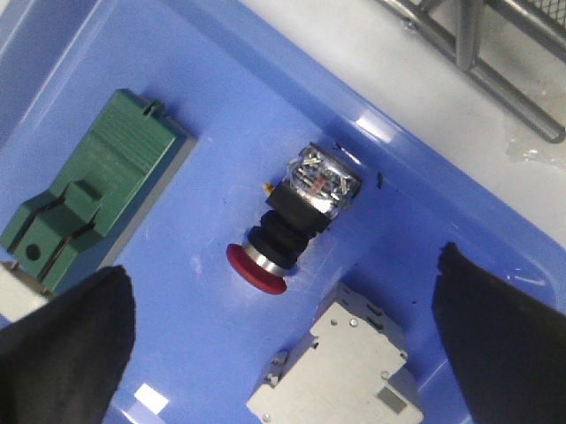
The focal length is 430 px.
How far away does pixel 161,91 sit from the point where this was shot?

9.9 in

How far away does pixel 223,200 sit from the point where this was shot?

9.9 in

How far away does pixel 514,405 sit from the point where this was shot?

3.2 in

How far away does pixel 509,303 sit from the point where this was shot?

3.3 in

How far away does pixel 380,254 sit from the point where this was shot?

9.3 in

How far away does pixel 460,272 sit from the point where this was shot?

4.0 in

